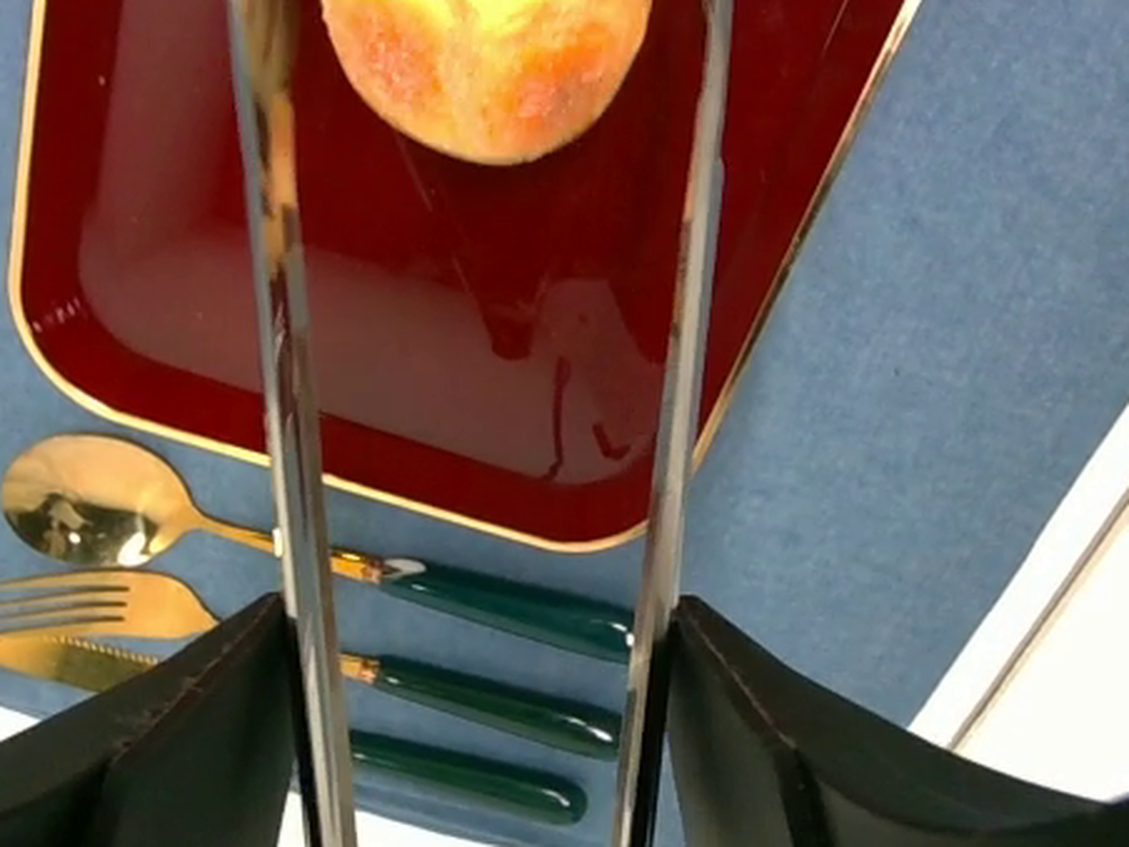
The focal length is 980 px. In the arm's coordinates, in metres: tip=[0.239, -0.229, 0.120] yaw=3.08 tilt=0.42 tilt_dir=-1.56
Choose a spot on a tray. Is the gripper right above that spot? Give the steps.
Tray: at (493, 303)
Going straight down, the gripper lands at: (507, 376)
Gap right in the picture ≈ -0.003 m
Gap up in the picture ≈ 0.019 m
Picture right, in the arm's axes = (cos(yaw), sin(yaw)) = (cos(3.08), sin(3.08)) = (-0.998, 0.062)
Picture up, in the arm's axes = (-sin(yaw), cos(yaw)) = (-0.062, -0.998)
Move = gap right · picture right + gap up · picture up = -0.003 · (-0.998, 0.062) + 0.019 · (-0.062, -0.998) = (0.002, -0.019) m
Target = tip + move = (0.239, -0.229) + (0.002, -0.019) = (0.241, -0.248) m
Length of the move = √(0.002² + (-0.019)²) = 0.019 m
Lined up (within 0.02 m)? 0.019 < 0.02, so yes
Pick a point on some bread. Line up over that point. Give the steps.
Bread: at (488, 16)
Going straight down, the gripper lands at: (507, 376)
Gap right in the picture ≈ -0.001 m
Gap up in the picture ≈ 0.083 m
Picture right, in the arm's axes = (cos(yaw), sin(yaw)) = (cos(3.08), sin(3.08)) = (-0.998, 0.062)
Picture up, in the arm's axes = (-sin(yaw), cos(yaw)) = (-0.062, -0.998)
Move = gap right · picture right + gap up · picture up = -0.001 · (-0.998, 0.062) + 0.083 · (-0.062, -0.998) = (-0.004, -0.083) m
Target = tip + move = (0.239, -0.229) + (-0.004, -0.083) = (0.235, -0.312) m
Length of the move = √((-0.004)² + (-0.083)²) = 0.083 m
Lined up already (within 0.02 m)? 0.083 ≥ 0.02, so no
